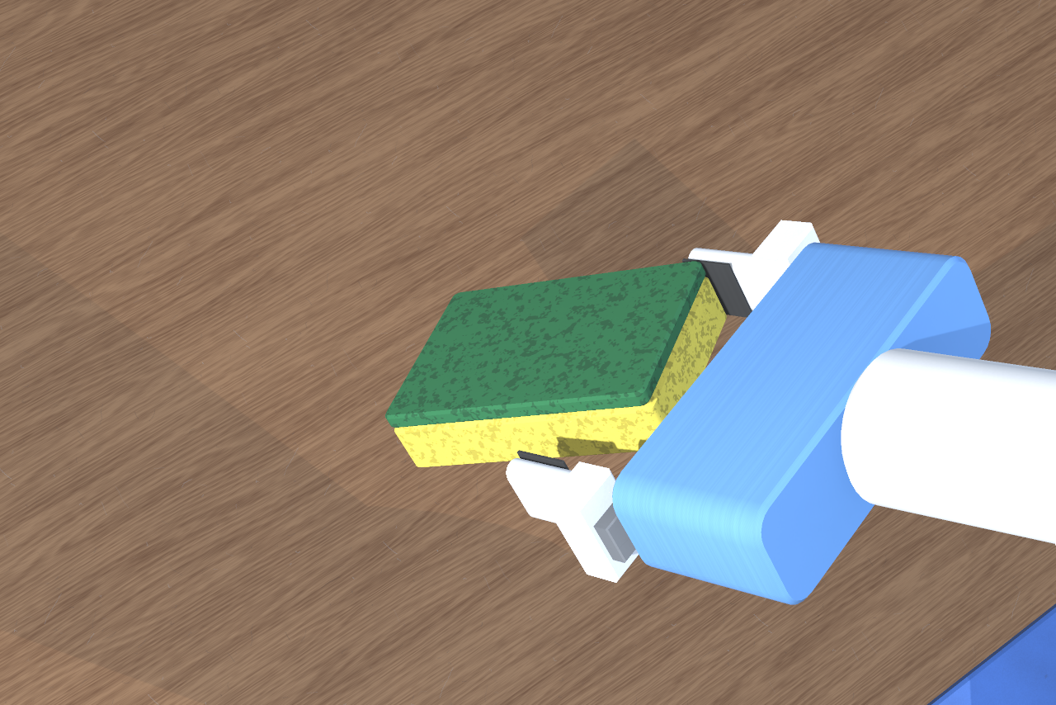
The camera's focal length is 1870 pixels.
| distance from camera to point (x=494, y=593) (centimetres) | 172 |
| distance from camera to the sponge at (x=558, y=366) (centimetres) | 63 |
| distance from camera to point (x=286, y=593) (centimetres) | 169 |
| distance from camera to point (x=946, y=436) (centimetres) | 51 |
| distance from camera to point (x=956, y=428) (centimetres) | 51 |
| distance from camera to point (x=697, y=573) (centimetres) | 55 |
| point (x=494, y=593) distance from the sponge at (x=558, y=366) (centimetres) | 112 |
